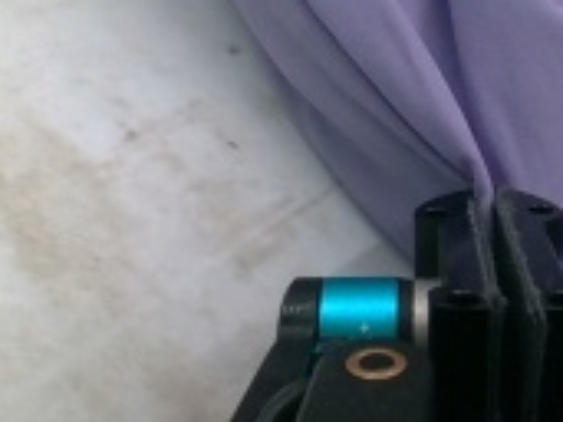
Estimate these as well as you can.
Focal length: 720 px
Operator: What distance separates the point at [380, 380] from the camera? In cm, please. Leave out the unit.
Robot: 6.8
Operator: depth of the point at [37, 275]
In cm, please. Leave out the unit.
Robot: 11.1
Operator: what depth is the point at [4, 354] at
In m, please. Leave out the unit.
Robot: 0.104
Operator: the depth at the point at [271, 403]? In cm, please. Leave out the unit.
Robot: 7.4
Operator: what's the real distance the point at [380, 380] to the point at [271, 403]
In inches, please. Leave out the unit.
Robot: 0.5
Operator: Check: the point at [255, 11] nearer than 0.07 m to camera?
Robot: No.
